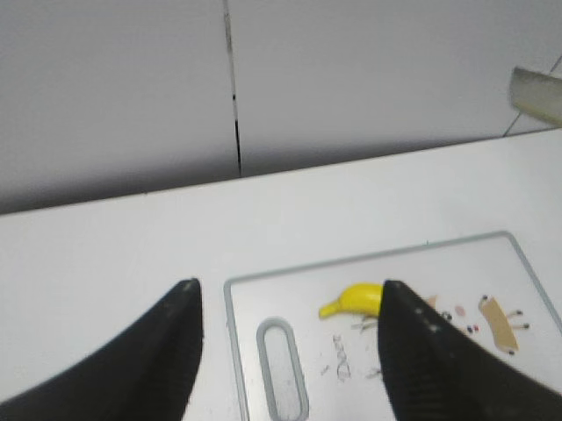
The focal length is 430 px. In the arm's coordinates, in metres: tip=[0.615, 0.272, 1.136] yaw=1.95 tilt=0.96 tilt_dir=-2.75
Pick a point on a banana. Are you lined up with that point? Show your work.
Banana: pixel (362, 298)
Spot straight below the gripper: below the image
Offset right in the image ~ 0.076 m
Offset up in the image ~ 0.132 m
Image right, in the arm's axes = (cos(yaw), sin(yaw)) = (cos(1.95), sin(1.95)) = (-0.370, 0.929)
Image up, in the arm's axes = (-sin(yaw), cos(yaw)) = (-0.929, -0.370)
Move = offset right * image right + offset up * image up = 0.076 * (-0.370, 0.929) + 0.132 * (-0.929, -0.370) = (-0.151, 0.022) m
Goal = tip + move = (0.615, 0.272) + (-0.151, 0.022) = (0.464, 0.294) m
Length of the move = sqrt((-0.151)**2 + 0.022**2) = 0.153 m
Lined up (within 0.02 m)? 0.153 >= 0.02, so no
